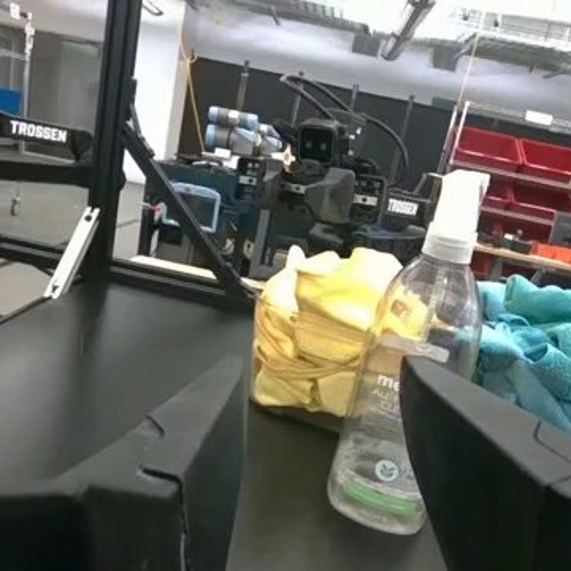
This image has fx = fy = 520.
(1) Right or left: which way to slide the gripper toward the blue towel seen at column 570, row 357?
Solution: Going by the photo, right.
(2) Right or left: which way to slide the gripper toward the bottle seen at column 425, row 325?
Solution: Going by the photo, right.
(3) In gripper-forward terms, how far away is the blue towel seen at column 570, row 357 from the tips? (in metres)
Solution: 0.313m more.
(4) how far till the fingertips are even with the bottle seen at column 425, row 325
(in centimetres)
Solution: 20.6cm or so.
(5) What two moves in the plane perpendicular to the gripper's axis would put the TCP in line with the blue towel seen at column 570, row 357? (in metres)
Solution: It's 0.250m right and 0.163m down.
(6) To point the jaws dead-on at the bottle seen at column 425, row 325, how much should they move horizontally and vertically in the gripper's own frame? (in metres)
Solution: Move the gripper 0.083m right and 0.083m down.
